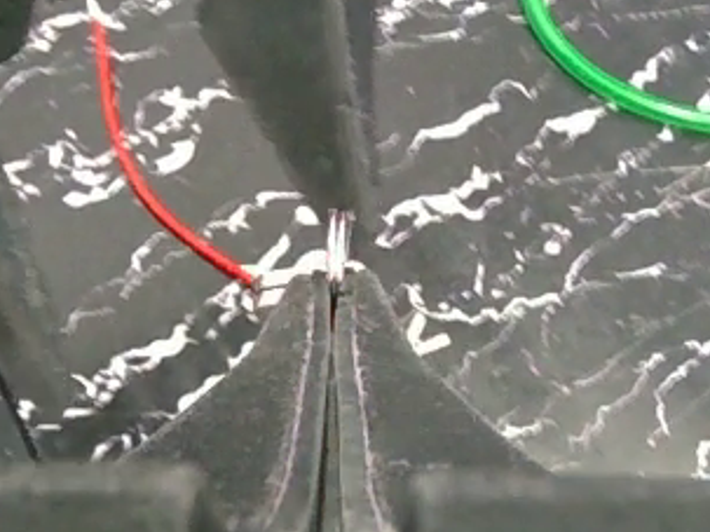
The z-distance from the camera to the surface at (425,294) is 54.4cm.
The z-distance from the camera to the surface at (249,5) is 23.3cm.
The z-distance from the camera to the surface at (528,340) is 53.3cm.
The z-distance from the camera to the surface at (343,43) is 21.6cm.
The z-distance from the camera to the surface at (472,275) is 54.9cm.
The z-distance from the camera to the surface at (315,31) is 21.8cm.
